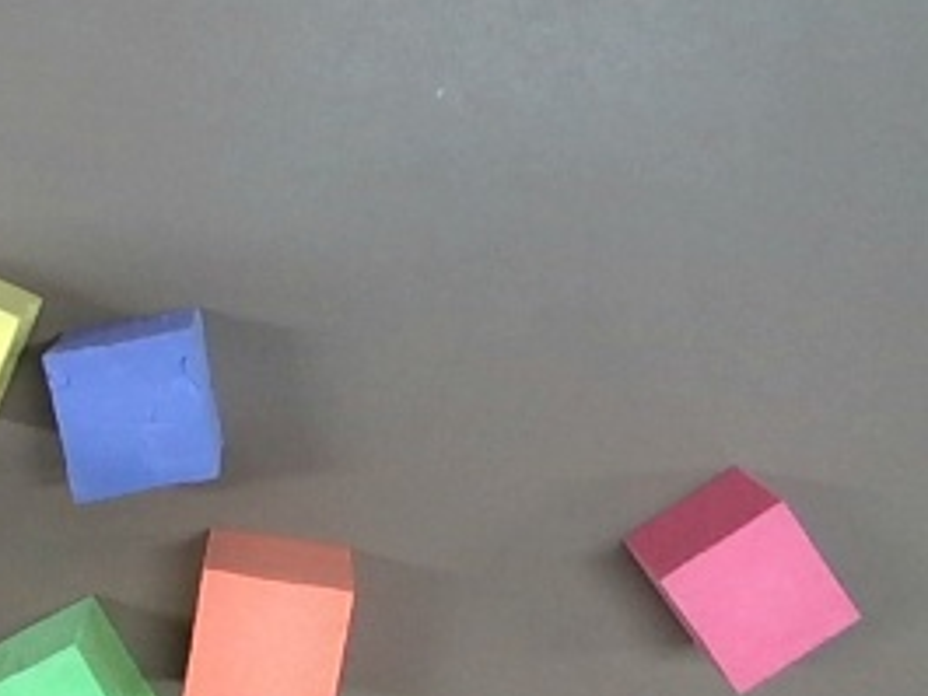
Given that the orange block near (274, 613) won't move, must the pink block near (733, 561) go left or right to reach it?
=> left
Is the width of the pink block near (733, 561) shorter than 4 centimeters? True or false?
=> false
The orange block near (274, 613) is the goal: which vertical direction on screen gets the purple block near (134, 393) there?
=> down
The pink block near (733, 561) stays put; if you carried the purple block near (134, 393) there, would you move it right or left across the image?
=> right
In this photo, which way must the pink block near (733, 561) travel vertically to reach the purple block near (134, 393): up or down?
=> up
